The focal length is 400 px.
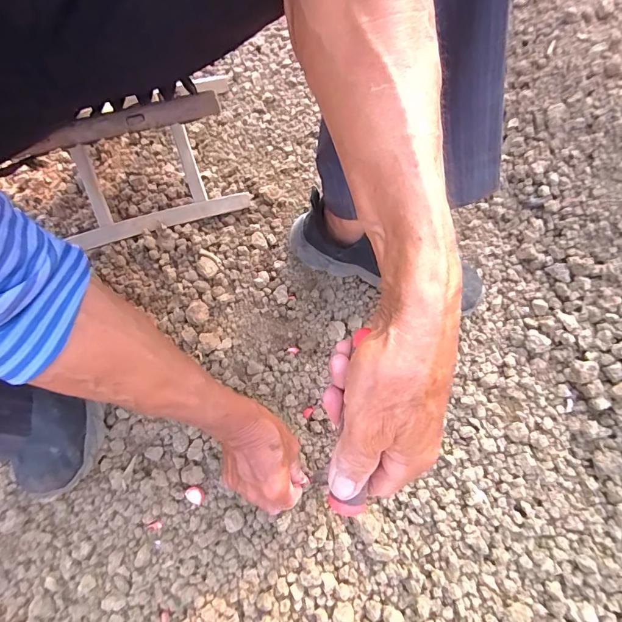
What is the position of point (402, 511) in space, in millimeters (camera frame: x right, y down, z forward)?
(113, 248, 495)

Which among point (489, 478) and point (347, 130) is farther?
point (489, 478)

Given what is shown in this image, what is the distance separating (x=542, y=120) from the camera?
1.986 ft

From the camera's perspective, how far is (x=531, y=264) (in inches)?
23.24

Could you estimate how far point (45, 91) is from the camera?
14.27 inches

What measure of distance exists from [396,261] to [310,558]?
41.2cm

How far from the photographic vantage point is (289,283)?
596mm

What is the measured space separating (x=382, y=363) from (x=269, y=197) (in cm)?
48.5

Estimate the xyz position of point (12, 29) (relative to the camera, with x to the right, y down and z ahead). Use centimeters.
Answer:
(-21.8, -20.6, 29.3)

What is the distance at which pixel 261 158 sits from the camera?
0.672 meters

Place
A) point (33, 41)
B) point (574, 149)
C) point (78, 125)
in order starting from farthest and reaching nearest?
point (574, 149) → point (78, 125) → point (33, 41)

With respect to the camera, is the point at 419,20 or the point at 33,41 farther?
the point at 33,41

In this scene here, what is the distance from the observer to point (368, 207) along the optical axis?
23.2 centimetres

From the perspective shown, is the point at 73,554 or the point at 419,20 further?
the point at 73,554

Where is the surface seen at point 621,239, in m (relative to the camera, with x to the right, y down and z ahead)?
(0.423, -0.097, 0.545)

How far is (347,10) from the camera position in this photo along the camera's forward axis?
21.5 centimetres

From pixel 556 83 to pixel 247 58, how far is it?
0.513 metres

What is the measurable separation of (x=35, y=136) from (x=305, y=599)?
0.598 m

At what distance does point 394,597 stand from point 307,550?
115 millimetres

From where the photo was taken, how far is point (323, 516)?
1.564 ft

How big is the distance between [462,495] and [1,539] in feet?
1.832

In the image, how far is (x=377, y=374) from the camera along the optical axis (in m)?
0.205

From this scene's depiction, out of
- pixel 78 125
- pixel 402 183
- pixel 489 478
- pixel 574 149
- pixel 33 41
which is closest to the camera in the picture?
pixel 402 183
